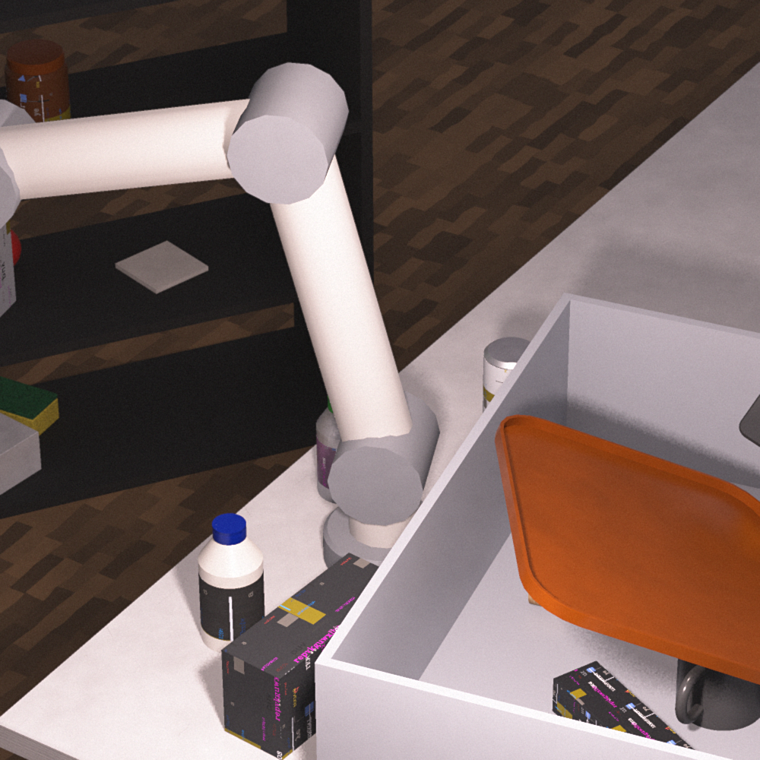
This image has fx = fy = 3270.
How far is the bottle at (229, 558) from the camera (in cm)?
301.0
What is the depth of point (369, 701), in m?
2.617
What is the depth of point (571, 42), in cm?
517.9
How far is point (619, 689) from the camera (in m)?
2.792
